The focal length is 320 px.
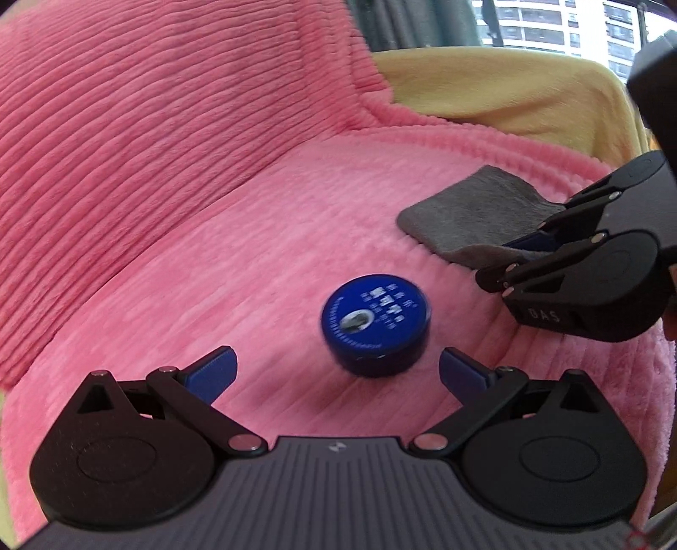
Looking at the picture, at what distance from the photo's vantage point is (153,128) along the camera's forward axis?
29.0 cm

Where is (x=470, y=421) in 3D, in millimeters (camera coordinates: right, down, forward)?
(32, 34, 66)

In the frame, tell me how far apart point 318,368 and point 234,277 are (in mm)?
128

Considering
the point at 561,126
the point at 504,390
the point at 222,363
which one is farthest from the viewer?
the point at 561,126

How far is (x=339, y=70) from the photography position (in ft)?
1.51

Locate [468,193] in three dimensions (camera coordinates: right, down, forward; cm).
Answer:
(12.0, -8.1, 26.5)

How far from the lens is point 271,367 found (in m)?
0.19

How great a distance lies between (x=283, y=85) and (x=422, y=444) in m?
0.52

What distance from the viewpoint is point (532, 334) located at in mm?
163

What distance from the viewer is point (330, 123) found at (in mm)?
512

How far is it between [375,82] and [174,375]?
57.4 cm

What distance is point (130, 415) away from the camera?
6.2 cm

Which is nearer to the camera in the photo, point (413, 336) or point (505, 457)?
point (505, 457)

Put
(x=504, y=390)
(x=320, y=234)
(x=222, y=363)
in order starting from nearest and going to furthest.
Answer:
(x=504, y=390) → (x=222, y=363) → (x=320, y=234)

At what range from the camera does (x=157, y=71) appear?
263 millimetres

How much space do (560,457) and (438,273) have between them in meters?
0.18

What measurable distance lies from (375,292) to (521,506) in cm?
15.9

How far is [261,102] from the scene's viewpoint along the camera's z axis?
404 mm

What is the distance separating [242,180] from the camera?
42.3 cm

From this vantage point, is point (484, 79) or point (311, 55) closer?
point (484, 79)

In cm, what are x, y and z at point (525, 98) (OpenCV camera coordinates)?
(28.8, -27.9, 35.9)

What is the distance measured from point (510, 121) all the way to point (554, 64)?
131mm
